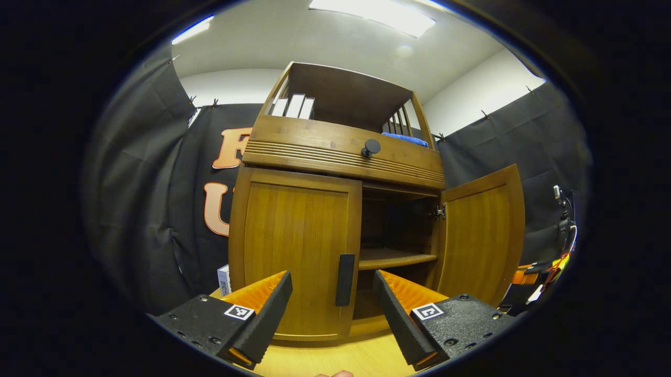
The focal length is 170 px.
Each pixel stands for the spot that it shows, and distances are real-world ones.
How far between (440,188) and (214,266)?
3.742 feet

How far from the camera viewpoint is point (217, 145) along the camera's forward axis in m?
0.796

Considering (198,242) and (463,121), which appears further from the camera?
(463,121)

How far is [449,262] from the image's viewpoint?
33.8cm

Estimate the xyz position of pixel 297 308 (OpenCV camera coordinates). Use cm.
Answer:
(-8.0, 29.6, 27.9)

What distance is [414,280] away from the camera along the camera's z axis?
454mm

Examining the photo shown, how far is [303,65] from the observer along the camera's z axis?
0.532 meters

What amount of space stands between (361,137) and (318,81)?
0.504 meters

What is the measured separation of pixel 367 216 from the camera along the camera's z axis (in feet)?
2.394

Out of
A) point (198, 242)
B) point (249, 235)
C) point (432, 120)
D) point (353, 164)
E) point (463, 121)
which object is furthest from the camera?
point (432, 120)

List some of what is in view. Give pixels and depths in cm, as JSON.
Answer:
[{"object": "tall wooden shoe cabinet", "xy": [341, 152], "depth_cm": 37.6}]

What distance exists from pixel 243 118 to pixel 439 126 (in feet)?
6.147

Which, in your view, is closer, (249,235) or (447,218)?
(249,235)

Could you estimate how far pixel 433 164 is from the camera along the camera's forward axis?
0.437m

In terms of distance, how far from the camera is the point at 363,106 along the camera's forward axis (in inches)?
30.47

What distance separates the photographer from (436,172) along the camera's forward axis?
431 mm

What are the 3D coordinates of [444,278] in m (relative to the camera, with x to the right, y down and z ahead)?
(0.311, 0.280, 0.333)

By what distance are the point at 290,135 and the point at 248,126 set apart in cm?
72.5
